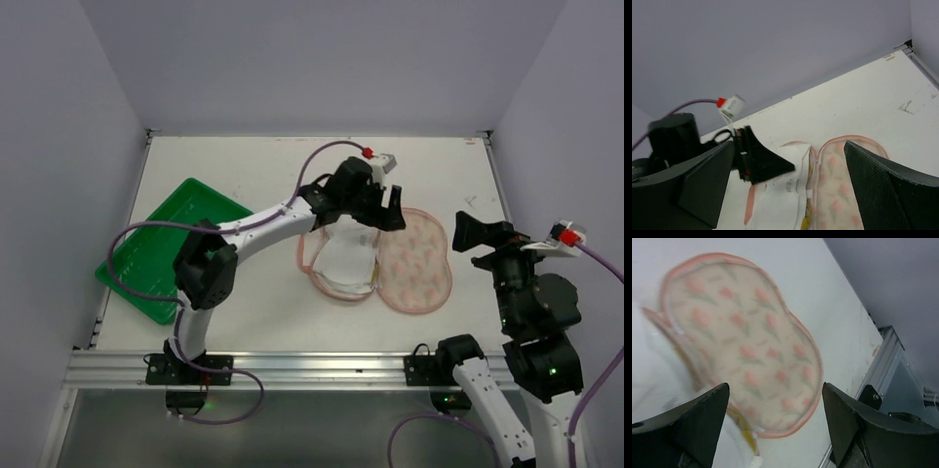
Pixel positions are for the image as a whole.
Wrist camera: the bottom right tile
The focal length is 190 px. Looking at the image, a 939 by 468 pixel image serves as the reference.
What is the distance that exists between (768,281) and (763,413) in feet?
0.737

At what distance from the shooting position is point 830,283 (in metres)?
0.410

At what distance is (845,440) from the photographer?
9.7 cm

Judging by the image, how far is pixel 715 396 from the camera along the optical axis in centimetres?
11.6

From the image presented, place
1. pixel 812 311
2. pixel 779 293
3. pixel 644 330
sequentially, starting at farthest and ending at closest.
pixel 812 311
pixel 779 293
pixel 644 330

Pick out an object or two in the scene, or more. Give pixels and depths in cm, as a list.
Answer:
- yellow strip [747, 437]: 25.0 cm

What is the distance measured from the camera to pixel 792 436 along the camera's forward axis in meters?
0.331

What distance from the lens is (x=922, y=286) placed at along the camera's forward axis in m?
0.417

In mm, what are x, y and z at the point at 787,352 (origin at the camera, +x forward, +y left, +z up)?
(337, 2, 4)

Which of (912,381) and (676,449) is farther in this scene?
(912,381)

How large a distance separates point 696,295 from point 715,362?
98 mm

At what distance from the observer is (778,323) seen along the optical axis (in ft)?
1.084

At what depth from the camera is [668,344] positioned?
0.776ft

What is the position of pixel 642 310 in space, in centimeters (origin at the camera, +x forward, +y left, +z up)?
(22.5, 17.7, 5.4)

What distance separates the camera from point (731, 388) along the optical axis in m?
0.278

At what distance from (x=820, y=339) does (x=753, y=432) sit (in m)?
0.214

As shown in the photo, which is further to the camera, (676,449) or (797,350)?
(797,350)

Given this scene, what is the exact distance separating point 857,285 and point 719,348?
398 mm
